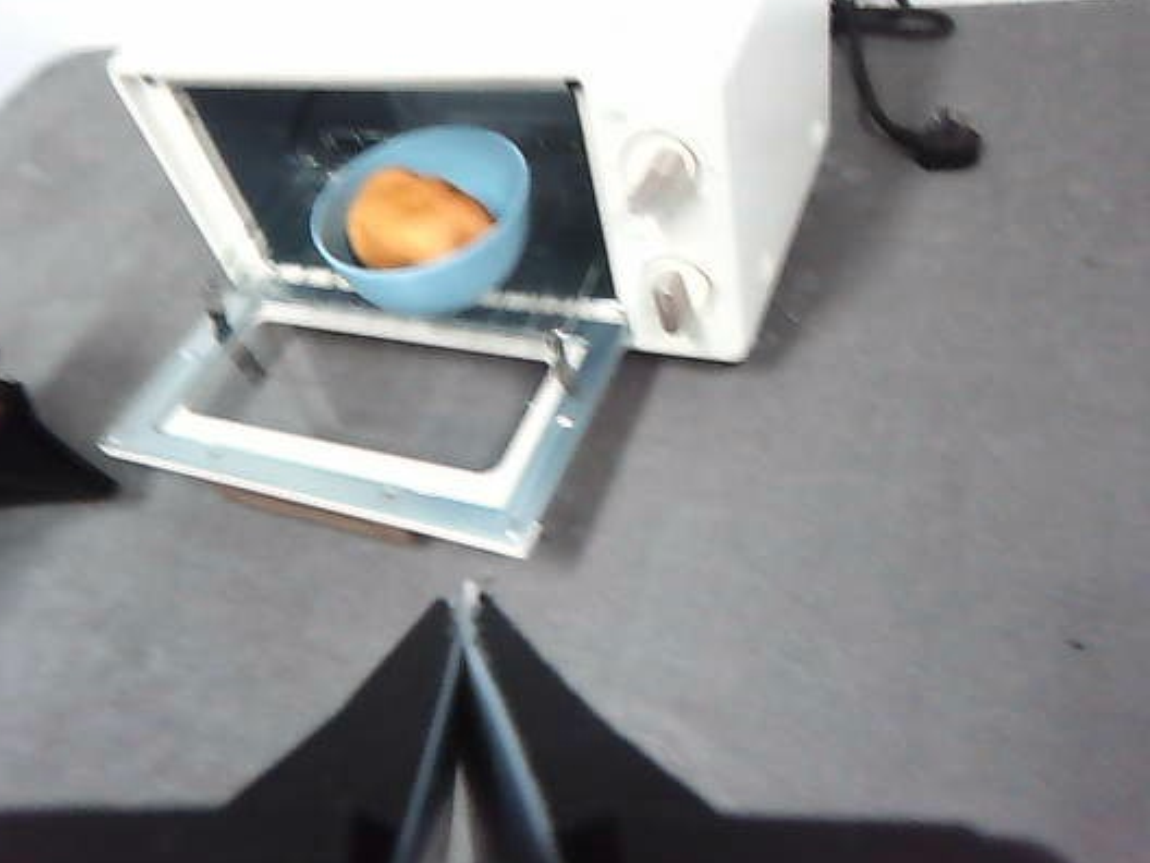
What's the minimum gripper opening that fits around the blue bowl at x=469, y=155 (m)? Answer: 0.111 m.
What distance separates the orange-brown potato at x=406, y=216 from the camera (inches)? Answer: 20.1 in.
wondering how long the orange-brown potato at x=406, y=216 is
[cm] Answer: 7.8 cm.
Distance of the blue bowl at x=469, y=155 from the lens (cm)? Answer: 53.7 cm.
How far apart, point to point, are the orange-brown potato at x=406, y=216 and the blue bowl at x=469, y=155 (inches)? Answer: 2.2 in.
